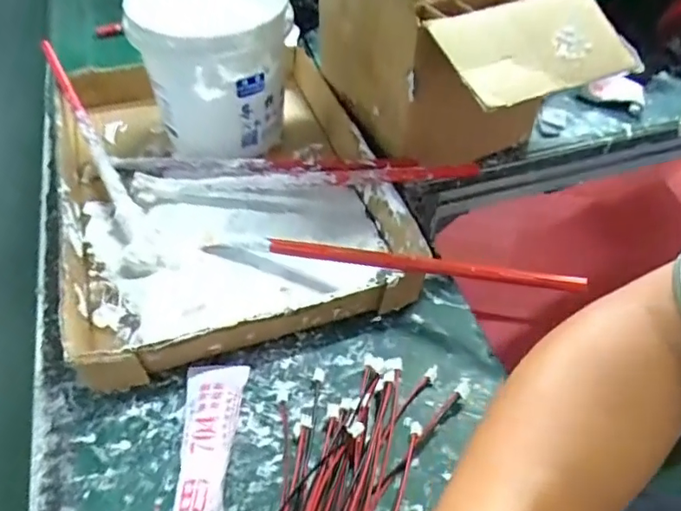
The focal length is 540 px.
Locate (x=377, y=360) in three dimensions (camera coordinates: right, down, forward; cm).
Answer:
(2.4, 6.7, 34.5)

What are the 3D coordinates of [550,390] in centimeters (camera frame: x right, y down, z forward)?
(9.6, 6.2, 24.8)

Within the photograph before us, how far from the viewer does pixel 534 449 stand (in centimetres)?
23.4

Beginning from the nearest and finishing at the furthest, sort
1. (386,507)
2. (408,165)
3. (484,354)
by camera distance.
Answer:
(386,507), (484,354), (408,165)

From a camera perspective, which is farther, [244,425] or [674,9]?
[674,9]

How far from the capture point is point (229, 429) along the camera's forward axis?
30.4 centimetres

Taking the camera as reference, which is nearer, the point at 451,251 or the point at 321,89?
the point at 321,89

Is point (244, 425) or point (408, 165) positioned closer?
point (244, 425)

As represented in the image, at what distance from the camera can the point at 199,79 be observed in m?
0.407

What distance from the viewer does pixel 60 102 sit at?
0.479 m

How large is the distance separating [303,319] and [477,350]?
118mm

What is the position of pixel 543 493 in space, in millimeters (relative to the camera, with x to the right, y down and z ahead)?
(82, 96, 218)

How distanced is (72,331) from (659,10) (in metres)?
0.635

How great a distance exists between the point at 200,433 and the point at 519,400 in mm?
172

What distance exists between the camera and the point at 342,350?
1.171ft

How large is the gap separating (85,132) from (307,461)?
330 mm

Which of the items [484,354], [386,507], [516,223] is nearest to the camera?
[386,507]

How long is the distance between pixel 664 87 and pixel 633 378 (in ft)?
1.275

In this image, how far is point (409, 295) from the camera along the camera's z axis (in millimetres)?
379

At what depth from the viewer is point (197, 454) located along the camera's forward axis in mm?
293

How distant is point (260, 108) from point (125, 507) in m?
0.306

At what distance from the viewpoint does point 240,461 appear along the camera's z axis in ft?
1.015

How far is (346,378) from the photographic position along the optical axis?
34.3cm
